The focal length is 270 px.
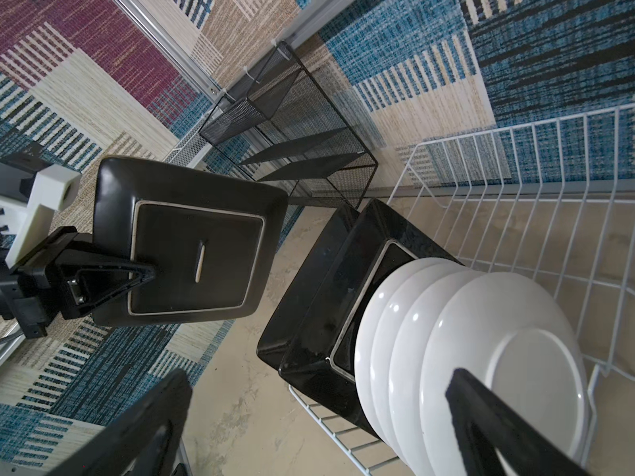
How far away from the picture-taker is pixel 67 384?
0.650m

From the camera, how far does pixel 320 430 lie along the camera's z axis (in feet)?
1.444

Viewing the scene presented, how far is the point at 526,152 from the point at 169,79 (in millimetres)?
829

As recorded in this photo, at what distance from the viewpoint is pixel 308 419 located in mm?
467

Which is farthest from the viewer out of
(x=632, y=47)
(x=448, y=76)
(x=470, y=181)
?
(x=470, y=181)

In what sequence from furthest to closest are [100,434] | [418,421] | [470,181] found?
[470,181] > [418,421] > [100,434]

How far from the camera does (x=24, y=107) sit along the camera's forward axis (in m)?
0.562

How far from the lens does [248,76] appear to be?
572 mm

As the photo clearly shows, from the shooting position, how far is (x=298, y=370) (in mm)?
267

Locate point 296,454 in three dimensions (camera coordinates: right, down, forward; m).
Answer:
(-0.035, 0.334, 0.446)

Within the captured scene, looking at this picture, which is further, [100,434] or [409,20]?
[409,20]

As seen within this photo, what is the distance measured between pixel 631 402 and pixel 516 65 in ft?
1.215

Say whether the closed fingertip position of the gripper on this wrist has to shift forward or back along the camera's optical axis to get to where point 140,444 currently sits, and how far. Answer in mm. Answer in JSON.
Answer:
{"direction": "back", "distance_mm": 23}

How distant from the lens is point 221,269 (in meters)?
0.336

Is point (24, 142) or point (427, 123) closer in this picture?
point (427, 123)

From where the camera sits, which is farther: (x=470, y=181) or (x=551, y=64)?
(x=470, y=181)

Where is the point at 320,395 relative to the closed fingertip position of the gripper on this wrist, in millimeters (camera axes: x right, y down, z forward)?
(3, 100, 178)

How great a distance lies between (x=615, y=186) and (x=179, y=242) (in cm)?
54.7

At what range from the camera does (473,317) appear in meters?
0.223

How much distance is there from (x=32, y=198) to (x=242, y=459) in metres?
0.516

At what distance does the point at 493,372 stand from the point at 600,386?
16.7 cm

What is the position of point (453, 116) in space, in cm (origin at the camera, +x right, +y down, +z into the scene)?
(22.9, -19.3, 44.7)

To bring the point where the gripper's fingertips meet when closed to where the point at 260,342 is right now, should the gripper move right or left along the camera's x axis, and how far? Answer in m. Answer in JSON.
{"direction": "left", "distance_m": 0.065}

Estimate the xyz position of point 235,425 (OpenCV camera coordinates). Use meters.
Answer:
(-0.171, 0.368, 0.569)

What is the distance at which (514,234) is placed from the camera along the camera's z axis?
1.340 feet

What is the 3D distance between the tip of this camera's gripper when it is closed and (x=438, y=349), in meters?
0.161

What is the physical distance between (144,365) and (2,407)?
0.847 feet
